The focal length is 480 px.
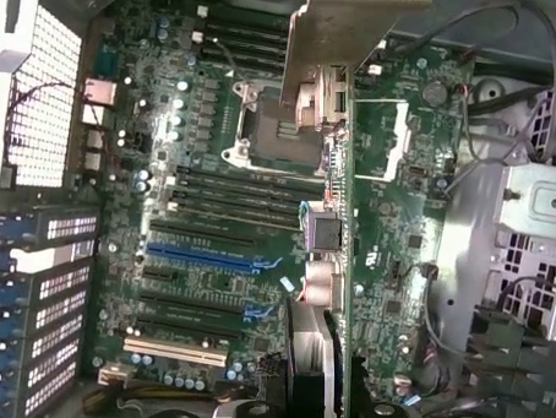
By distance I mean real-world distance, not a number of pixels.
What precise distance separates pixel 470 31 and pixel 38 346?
38.5 cm

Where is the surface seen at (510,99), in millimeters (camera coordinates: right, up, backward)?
(200, 94, -417)

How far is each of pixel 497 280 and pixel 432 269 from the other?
0.07 m

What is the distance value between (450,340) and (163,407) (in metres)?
0.25

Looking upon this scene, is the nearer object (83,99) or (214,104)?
(83,99)

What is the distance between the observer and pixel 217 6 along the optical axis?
1.303ft

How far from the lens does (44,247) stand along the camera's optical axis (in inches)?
12.26

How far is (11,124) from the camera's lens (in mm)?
291

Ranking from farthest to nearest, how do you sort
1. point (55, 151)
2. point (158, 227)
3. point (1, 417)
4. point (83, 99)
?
1. point (158, 227)
2. point (83, 99)
3. point (55, 151)
4. point (1, 417)

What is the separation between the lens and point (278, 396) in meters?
0.12

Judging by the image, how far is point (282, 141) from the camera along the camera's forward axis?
1.322ft

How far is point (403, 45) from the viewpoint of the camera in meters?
0.39

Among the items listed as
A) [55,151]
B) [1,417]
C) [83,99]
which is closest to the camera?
[1,417]

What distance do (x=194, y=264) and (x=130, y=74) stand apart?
165 mm

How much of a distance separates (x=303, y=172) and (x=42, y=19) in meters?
0.21

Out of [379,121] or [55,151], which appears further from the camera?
[379,121]

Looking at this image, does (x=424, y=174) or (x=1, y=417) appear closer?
(x=1, y=417)

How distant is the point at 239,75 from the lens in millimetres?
403

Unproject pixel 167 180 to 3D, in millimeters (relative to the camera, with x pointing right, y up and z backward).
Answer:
(-88, 22, -386)

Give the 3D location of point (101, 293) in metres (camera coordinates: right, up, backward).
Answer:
(-0.150, -0.072, -0.408)

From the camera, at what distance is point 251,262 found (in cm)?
40.3

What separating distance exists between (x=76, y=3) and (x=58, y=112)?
7.4 cm

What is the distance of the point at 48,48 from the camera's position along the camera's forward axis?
1.047 feet
